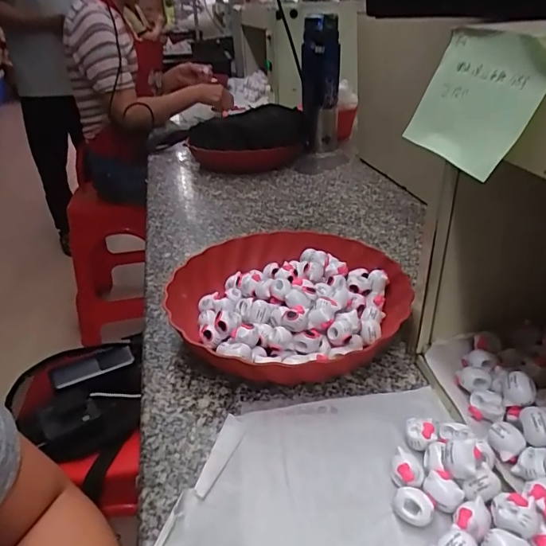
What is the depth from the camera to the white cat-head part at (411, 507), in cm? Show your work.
Edge pixels: (393, 507), (434, 507)
Physical size across the view ≈ 2.7 cm
Size in the image = 434 - 393 = 41 px
Focal length ≈ 470 px
Depth = focal length × physical size / size in the image = 470 × 2.7 / 41 = 31.0 cm
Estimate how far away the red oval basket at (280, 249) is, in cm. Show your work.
Edge pixels: (163, 305), (412, 305)
Physical size across the view ≈ 25.4 cm
Size in the image = 412 - 163 = 249 px
Depth = focal length × physical size / size in the image = 470 × 25.4 / 249 = 47.9 cm
